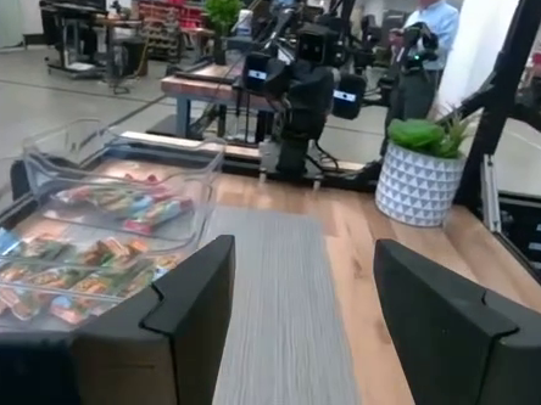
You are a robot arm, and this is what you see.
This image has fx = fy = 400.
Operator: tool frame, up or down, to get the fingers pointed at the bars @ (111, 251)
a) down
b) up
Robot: a) down
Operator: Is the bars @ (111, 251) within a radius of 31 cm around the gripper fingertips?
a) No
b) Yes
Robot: a) No
